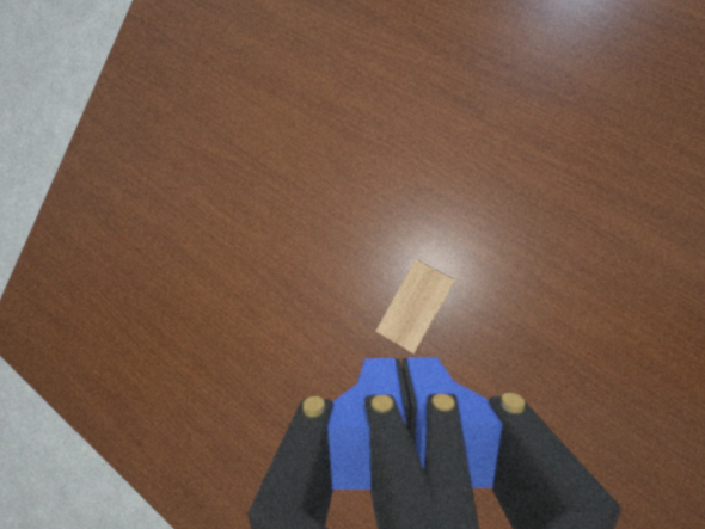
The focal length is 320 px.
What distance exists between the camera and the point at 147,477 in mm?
311

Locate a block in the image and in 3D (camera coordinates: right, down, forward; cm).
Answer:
[415, 306], at (4.3, 2.8, 21.6)

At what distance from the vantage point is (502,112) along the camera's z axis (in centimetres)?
22.8

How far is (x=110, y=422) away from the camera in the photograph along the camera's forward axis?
1.056 feet

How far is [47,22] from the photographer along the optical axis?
1.185 meters

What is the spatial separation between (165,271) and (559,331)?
330 millimetres

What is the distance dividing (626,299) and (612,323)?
18mm

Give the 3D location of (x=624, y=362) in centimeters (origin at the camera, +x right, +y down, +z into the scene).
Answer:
(18.0, 6.5, 20.9)

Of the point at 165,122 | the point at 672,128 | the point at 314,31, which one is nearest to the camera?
the point at 672,128

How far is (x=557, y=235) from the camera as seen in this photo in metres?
0.219

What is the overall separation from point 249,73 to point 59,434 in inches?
60.92

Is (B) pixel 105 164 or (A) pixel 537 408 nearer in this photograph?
(A) pixel 537 408

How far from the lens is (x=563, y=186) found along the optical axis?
218 mm

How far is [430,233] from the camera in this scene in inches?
9.49

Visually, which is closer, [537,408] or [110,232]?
[537,408]

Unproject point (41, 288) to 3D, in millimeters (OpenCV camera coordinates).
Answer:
(-326, 25, 345)

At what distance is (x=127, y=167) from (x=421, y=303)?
0.996 ft

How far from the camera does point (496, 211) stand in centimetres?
22.9
